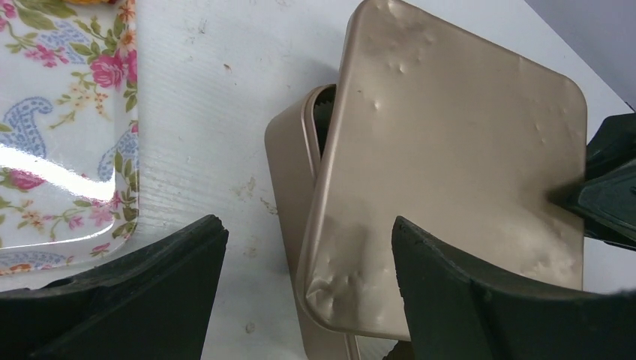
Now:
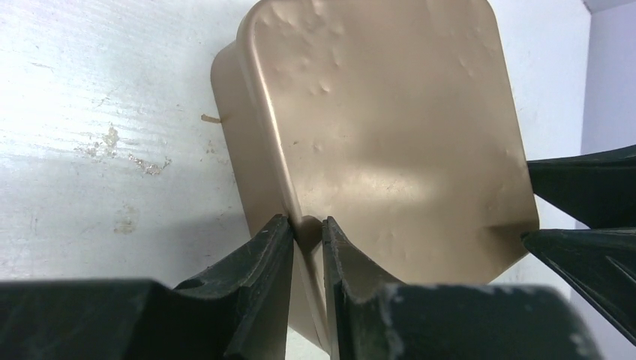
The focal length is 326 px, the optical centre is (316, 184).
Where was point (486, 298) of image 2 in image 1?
on the gripper
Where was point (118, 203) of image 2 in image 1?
[249, 233]
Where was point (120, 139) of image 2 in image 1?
[256, 185]
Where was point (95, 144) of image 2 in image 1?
[241, 187]
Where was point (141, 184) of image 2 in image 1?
[265, 221]
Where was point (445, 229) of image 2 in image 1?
hidden
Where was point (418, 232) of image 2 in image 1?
hidden
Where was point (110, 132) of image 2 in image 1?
[251, 180]
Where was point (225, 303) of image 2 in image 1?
on the gripper
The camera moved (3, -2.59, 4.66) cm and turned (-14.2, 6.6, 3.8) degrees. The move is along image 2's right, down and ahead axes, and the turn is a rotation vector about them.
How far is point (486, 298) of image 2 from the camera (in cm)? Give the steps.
Same point in image 1: it moves with the camera, so can't triangulate
Estimated depth ≈ 3.2 cm
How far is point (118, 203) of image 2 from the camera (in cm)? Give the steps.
Same point in image 1: (249, 233)
Lens distortion: small
Without the rotation = (249, 233) rotated by (14.2, -6.6, -3.8) degrees = (210, 158)
Shift in x = 210 - 118 = 92 px
Pixels from centre = 210 - 316 = -106 px
Depth = (focal length · move right - pixels from centre · move ahead) / shift = (326 · 3 - (-106) · 4.66) / 92 = (978 - (-493.96)) / 92 = 1471.96 / 92 = 16.0 cm
